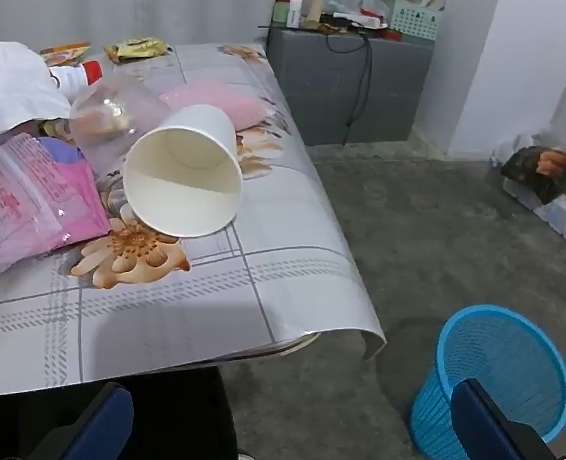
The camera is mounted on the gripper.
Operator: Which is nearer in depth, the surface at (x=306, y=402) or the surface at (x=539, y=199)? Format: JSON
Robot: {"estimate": "surface at (x=306, y=402)"}
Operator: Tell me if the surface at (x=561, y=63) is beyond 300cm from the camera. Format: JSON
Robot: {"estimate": false}
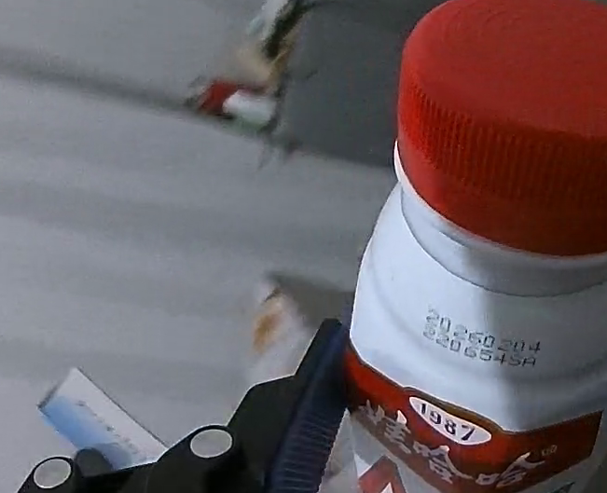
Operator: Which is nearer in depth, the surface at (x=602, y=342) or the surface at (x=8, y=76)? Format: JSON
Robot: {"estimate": "surface at (x=602, y=342)"}
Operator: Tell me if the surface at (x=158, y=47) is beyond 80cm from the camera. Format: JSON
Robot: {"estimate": true}
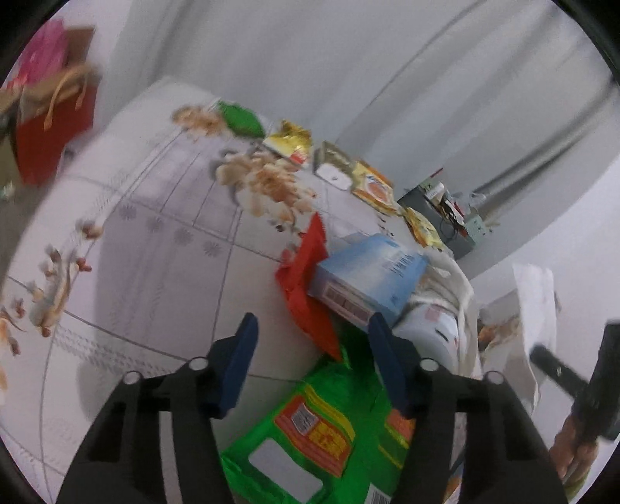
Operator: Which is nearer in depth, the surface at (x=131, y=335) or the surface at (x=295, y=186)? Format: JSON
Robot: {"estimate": "surface at (x=131, y=335)"}
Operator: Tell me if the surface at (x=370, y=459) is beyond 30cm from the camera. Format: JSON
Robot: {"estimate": false}
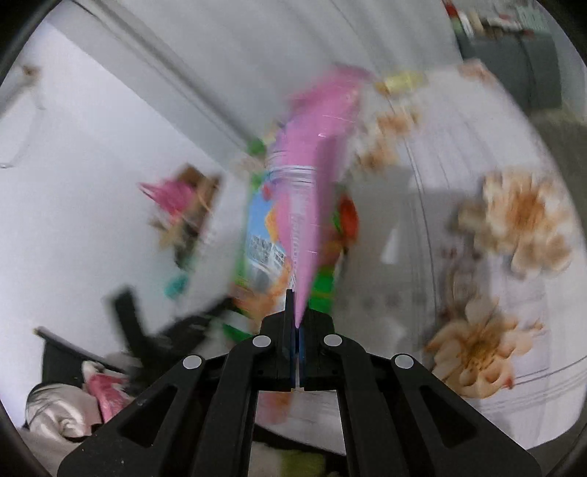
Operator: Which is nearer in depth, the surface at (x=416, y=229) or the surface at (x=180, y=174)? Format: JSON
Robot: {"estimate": "surface at (x=416, y=229)"}
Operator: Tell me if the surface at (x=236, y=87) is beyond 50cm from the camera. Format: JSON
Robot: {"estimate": true}
